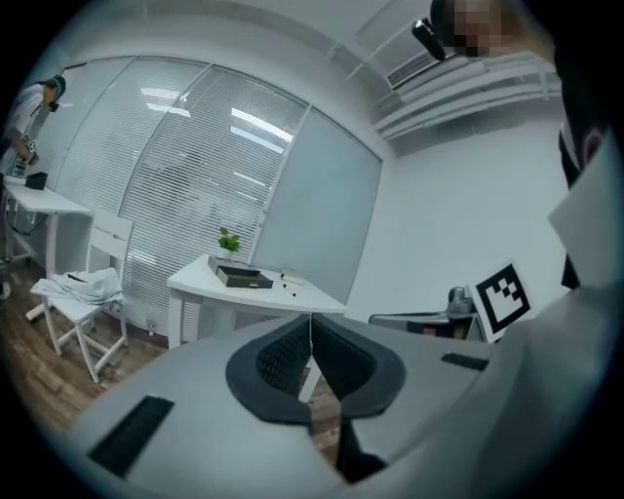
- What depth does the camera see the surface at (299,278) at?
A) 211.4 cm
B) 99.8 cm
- B
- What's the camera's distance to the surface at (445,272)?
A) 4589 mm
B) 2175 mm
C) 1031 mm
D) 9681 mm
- C
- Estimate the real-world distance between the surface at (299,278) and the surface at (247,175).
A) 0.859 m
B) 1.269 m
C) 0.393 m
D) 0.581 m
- A
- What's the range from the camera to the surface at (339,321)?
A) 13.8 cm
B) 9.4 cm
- B
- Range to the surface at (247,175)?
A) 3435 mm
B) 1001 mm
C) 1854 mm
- B
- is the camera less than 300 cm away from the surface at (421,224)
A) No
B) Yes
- B
